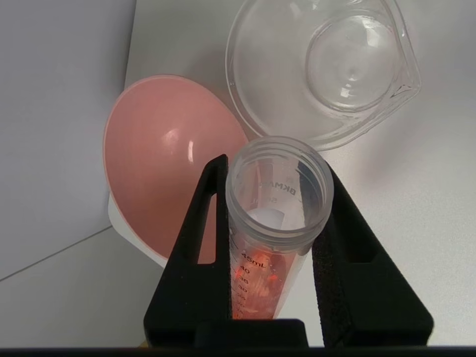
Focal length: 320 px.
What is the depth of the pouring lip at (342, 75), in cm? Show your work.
Physical span ~ 14.7 cm
Endpoints: (226, 75), (418, 75)
Apparent span = 418 - 226 = 192 px
Distance = focal length * physical span / apparent span = 320 * 14.7 / 192 = 24.5 cm
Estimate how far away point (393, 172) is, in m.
0.24
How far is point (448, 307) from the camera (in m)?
0.24
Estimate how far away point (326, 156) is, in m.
0.26
